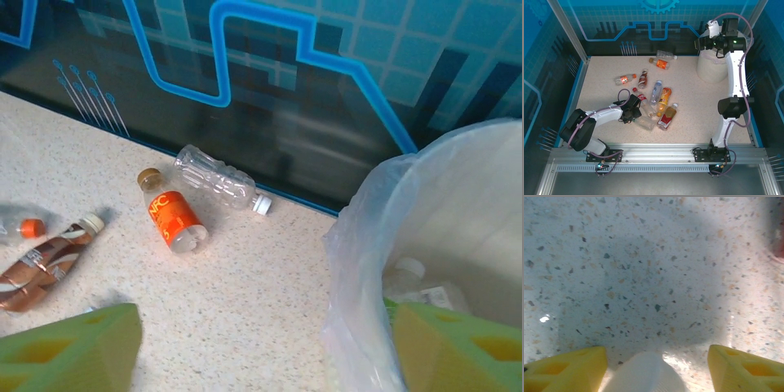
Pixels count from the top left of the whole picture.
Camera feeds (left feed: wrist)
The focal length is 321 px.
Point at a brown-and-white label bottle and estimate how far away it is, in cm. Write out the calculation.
Pixel: (45, 257)
Opposite edges: (35, 246), (63, 278)
Apparent span = √((63 − 35)² + (278 − 246)²) = 43 px
True span ≈ 5.8 cm
Depth = focal length × true span ÷ apparent span = 321 × 5.8 ÷ 43 = 43.3 cm
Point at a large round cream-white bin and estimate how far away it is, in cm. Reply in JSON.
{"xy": [465, 171], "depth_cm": 24.2}
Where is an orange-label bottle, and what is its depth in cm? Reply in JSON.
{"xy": [173, 220], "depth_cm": 44.8}
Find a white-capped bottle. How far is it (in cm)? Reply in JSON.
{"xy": [408, 273], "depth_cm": 39.6}
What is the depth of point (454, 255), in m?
0.356
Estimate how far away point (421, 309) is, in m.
0.082
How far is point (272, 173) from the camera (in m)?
0.522
